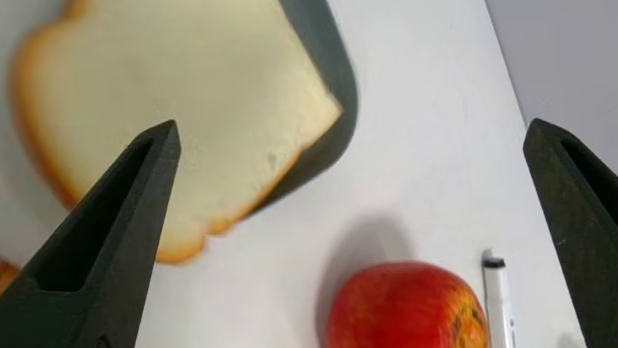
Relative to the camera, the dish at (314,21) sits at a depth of 27.0 cm.
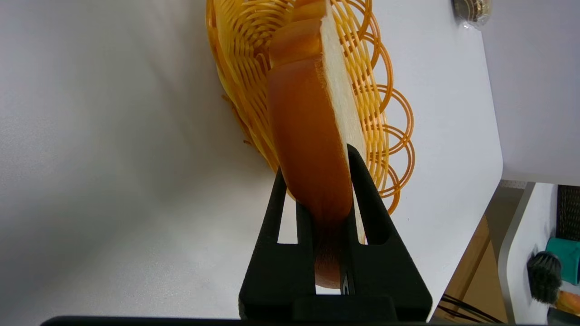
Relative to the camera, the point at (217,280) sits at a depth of 18.3 cm.
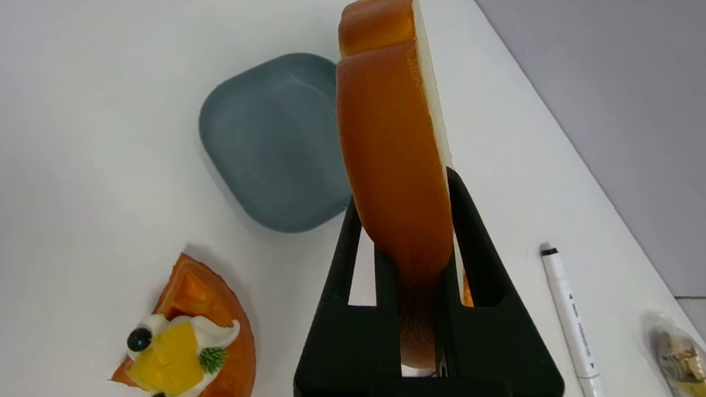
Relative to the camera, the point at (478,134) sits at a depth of 40.2 cm.
